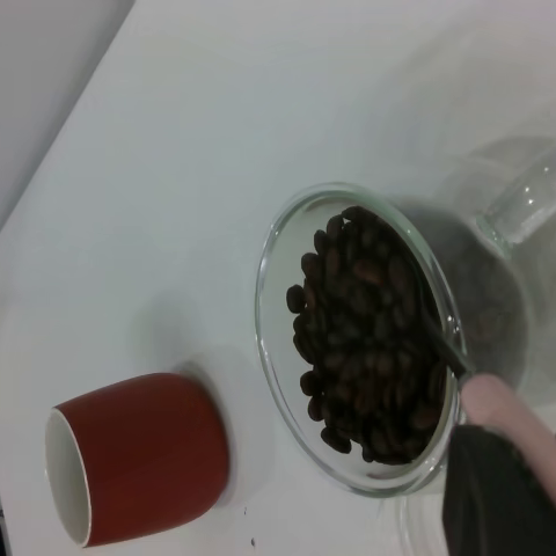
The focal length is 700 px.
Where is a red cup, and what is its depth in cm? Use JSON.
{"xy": [136, 448], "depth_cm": 38.1}
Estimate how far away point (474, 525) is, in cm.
10.5
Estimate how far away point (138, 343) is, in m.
0.507
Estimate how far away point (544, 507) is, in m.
0.096
